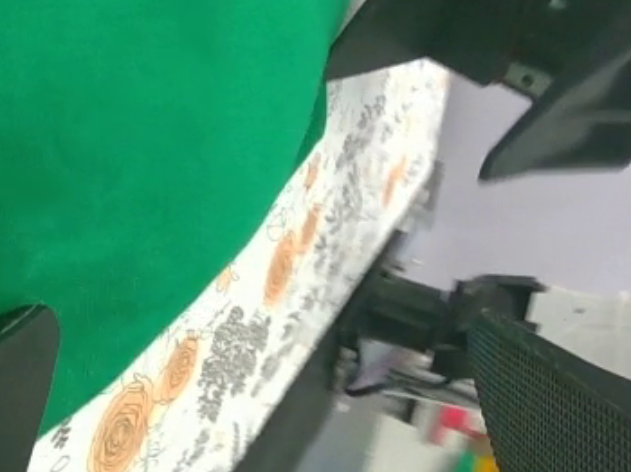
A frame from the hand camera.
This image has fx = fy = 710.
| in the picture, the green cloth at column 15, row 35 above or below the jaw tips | above |
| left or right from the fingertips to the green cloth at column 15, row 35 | left |
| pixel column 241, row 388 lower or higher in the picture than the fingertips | lower |
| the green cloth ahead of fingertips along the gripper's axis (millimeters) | 18 |
